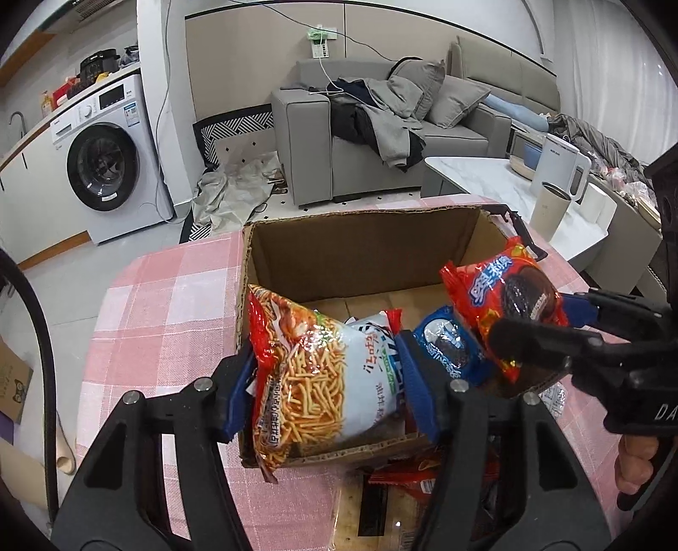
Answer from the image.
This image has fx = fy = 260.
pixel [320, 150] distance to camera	104 centimeters
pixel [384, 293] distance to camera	25 centimeters
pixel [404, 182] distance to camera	124 centimeters
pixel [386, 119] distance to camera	103 centimeters
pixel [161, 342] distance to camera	22 centimeters
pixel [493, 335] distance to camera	9 centimeters
